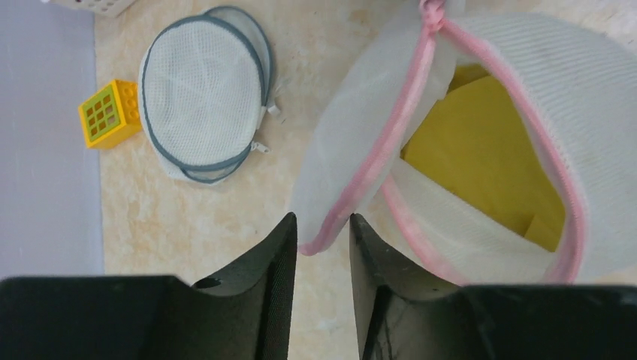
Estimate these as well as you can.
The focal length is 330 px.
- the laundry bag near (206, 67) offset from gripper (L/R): left 12.7 centimetres
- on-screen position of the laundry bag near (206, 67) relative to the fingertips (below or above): above
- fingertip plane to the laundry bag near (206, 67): 23.8 centimetres
